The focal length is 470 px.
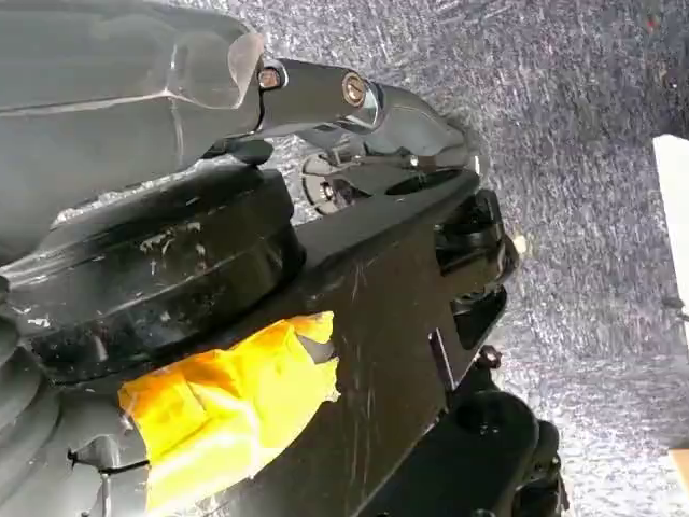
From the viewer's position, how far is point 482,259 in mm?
204

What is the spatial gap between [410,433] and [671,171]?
36.1cm

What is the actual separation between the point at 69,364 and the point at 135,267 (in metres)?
0.036

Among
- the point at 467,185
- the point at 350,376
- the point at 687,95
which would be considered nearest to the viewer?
the point at 350,376

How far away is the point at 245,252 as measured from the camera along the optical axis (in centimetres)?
13.3

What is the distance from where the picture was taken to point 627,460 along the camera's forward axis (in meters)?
0.511

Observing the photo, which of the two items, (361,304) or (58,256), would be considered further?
(361,304)

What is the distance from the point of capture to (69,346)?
0.398 ft

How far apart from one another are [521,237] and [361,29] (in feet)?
0.827

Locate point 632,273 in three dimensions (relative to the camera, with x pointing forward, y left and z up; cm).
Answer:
(44.6, -27.5, -1.4)

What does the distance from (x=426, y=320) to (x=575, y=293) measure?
13.65 inches

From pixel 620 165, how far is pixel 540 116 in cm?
8.3

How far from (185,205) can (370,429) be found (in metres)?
0.098

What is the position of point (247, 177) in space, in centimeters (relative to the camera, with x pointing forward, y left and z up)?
(14.0, 2.9, 2.4)

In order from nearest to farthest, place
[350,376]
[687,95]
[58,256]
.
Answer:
[58,256] < [350,376] < [687,95]

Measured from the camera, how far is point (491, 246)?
211 mm

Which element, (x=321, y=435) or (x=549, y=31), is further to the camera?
(x=549, y=31)

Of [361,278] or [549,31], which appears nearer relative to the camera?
[361,278]

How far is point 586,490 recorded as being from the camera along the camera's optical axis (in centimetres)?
54.0

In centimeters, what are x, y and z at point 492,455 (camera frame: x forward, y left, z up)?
(24.7, -7.9, -10.6)

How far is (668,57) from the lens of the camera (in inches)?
15.15

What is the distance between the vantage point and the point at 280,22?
1.473 feet

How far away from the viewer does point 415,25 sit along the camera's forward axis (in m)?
0.422
